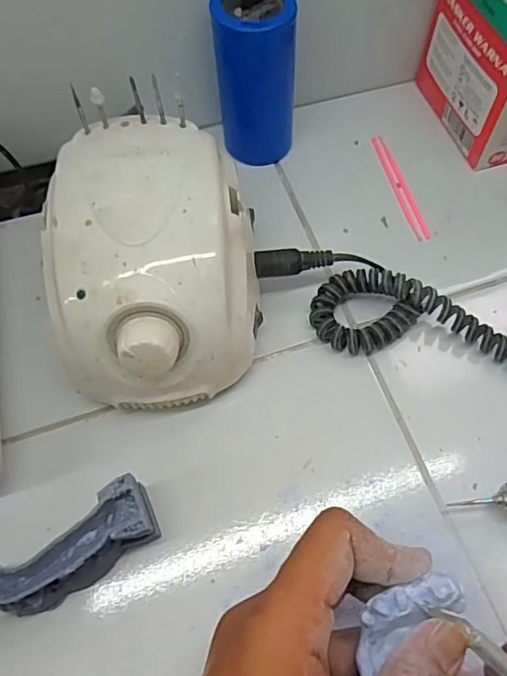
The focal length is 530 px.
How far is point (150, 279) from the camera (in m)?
0.243
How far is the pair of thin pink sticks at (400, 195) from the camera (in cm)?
36.9
